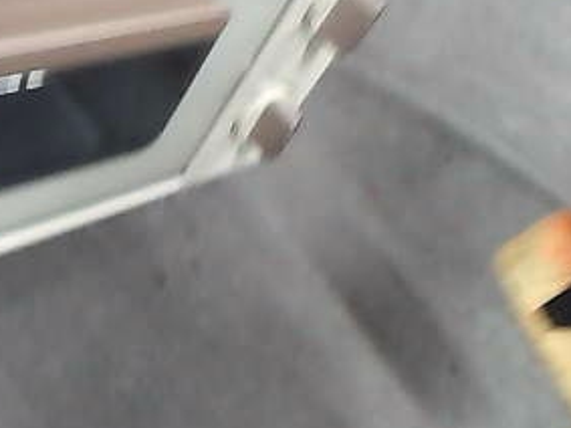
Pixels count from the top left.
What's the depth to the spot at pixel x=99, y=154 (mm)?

392

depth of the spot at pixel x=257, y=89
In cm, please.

43.5

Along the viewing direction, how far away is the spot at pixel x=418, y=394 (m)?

0.503

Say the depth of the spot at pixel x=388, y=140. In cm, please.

63.8

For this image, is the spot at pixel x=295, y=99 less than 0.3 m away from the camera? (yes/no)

No.

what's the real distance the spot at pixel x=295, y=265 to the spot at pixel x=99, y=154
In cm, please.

16.2

